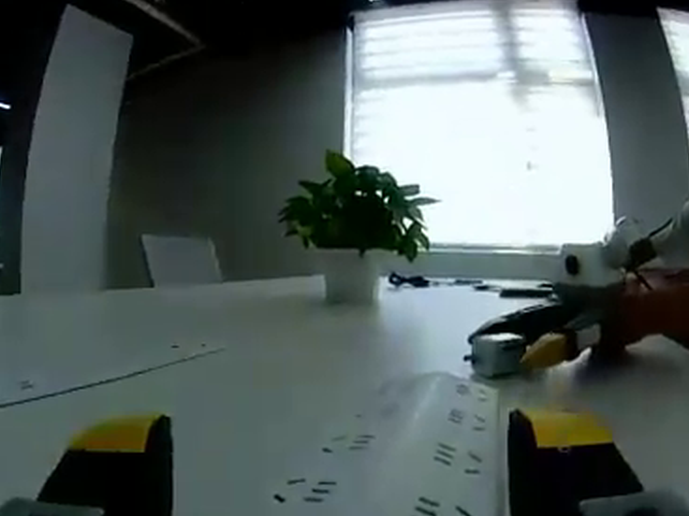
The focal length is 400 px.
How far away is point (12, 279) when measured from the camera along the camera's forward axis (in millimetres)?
1919

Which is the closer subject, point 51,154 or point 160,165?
point 51,154

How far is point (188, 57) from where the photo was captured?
3030 millimetres

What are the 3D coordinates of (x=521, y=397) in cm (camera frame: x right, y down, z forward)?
(14.6, 11.6, 29.1)

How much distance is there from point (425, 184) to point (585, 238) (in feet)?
3.53

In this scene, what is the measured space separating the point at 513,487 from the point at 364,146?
263.6 cm

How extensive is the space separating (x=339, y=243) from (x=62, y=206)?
7.355ft

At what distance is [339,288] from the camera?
0.95 m

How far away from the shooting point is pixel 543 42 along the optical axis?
2.11 metres

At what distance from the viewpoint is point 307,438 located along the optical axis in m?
0.23

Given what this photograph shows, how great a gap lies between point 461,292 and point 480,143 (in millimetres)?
1511

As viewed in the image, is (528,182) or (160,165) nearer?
(528,182)

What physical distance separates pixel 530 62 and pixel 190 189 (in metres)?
2.70

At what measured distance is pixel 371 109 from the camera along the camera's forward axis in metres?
2.56

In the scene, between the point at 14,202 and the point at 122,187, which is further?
the point at 122,187

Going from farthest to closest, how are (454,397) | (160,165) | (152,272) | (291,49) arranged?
(160,165), (291,49), (152,272), (454,397)

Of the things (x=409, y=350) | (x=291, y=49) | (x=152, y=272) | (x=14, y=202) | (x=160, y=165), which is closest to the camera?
(x=409, y=350)

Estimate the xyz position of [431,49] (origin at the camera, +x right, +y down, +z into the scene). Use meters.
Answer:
(0.606, -1.410, 2.389)

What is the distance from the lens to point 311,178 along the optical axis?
263.0 centimetres

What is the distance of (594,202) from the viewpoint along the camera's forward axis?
2.07 meters

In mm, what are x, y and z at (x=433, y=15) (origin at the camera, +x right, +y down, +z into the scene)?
(645, -1695, 2370)

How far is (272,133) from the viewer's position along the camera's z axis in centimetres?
273.1

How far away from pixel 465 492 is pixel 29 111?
295.9cm
